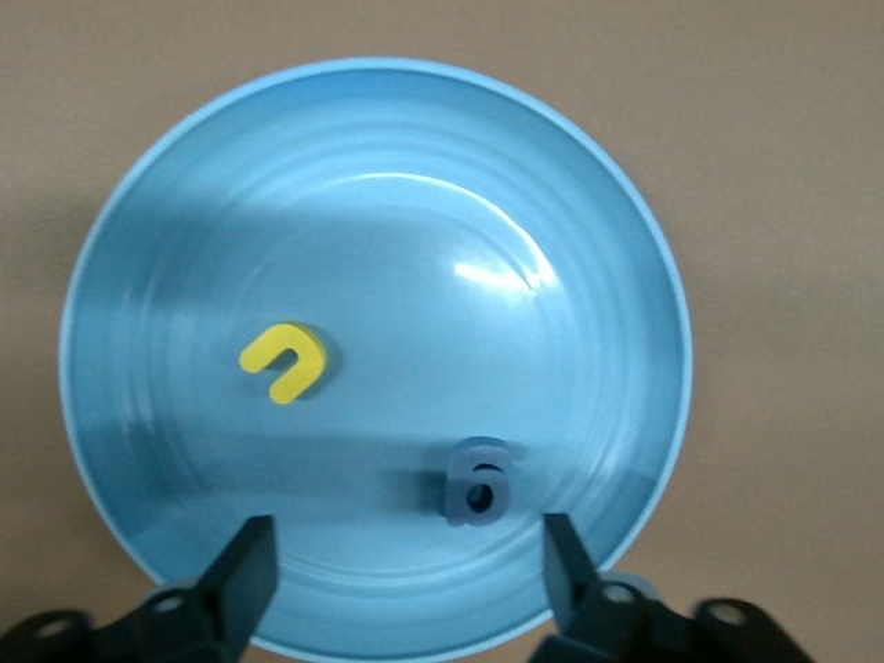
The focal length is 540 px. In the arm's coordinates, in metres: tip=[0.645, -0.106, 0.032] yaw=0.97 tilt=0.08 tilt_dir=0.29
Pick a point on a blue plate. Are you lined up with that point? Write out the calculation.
Blue plate: pixel (477, 268)
Going straight down, the gripper lands at: (409, 485)
Error right in the picture ≈ 0.025 m
Error up in the picture ≈ 0.077 m
Picture right, in the arm's axes = (cos(yaw), sin(yaw)) = (cos(0.97), sin(0.97)) = (0.565, 0.825)
Picture up, in the arm's axes = (-sin(yaw), cos(yaw)) = (-0.825, 0.565)
Move = error right * picture right + error up * picture up = 0.025 * (0.565, 0.825) + 0.077 * (-0.825, 0.565) = (-0.049, 0.064) m
Goal = tip + move = (0.645, -0.106) + (-0.049, 0.064) = (0.596, -0.042) m
Distance to move = sqrt((-0.049)^2 + 0.064^2) = 0.081 m
Lined up (within 0.02 m)? 0.081 >= 0.02, so no
